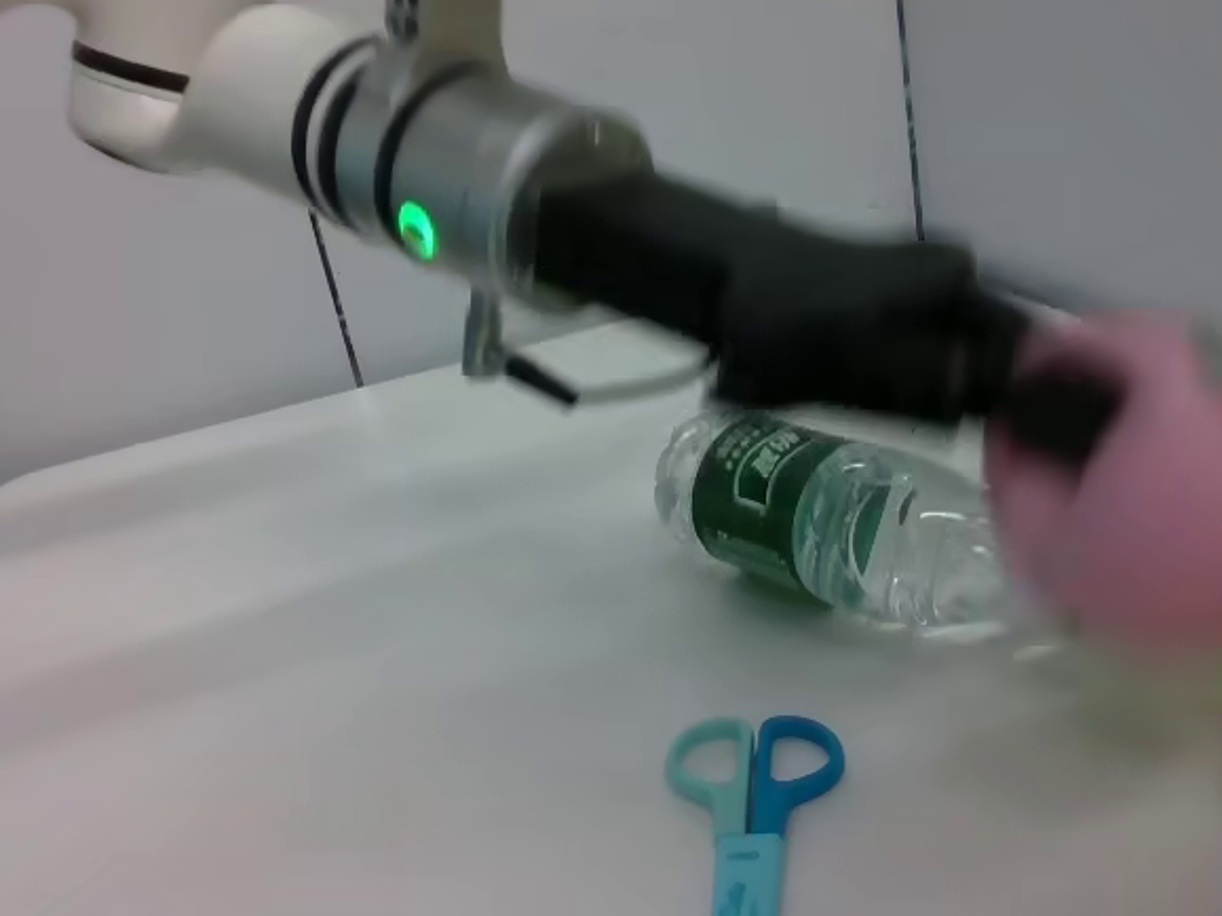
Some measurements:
In this picture, how far from the camera is the scissors?
Options: 9.8 cm | 72.2 cm | 37.2 cm | 19.1 cm
37.2 cm

How about the bottle @ (866, 526), does it exceed 3 cm across?
Options: Yes | No
Yes

